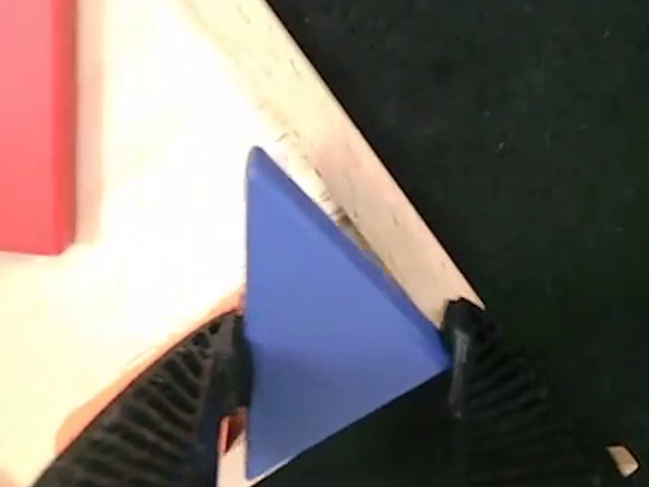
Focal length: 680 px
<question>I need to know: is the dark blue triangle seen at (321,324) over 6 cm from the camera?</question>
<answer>yep</answer>
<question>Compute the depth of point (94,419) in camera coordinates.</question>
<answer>9.9 cm</answer>
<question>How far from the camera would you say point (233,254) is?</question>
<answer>13.7 cm</answer>
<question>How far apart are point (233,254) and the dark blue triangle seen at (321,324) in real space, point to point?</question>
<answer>2.7 cm</answer>
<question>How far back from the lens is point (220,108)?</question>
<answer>12.7 cm</answer>
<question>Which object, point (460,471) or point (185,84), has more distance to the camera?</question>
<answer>point (185,84)</answer>
